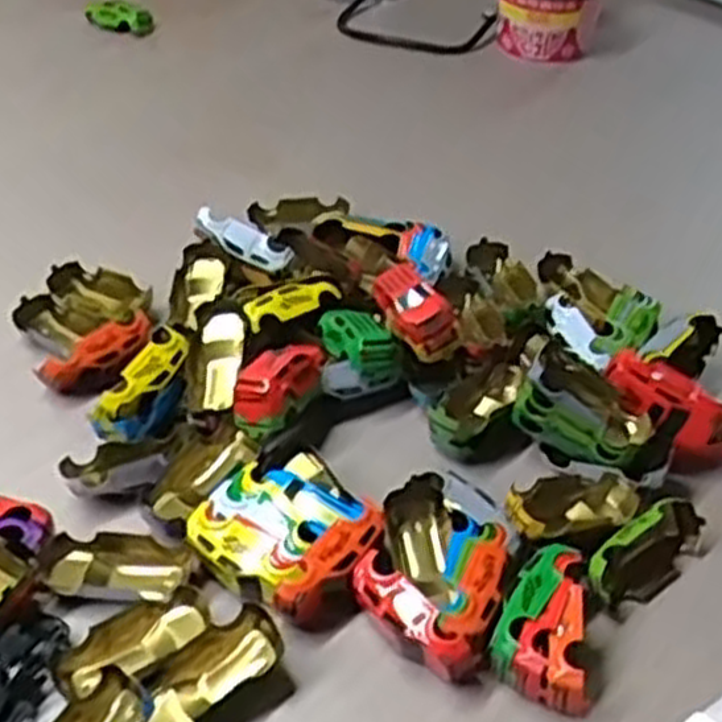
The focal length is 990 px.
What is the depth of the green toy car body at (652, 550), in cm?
45.1
